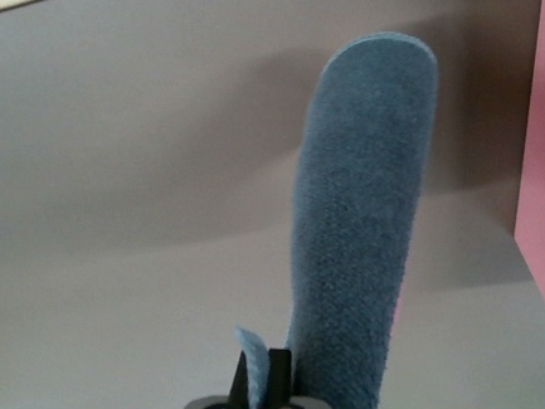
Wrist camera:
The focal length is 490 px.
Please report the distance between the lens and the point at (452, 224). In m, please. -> Around 0.421 metres
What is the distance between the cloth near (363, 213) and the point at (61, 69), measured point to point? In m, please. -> Around 0.287 metres
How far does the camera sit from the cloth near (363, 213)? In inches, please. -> Around 6.9 inches
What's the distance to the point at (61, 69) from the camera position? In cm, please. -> Around 36.6 centimetres
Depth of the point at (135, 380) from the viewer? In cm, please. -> Around 53.4 centimetres
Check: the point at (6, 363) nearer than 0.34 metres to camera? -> No
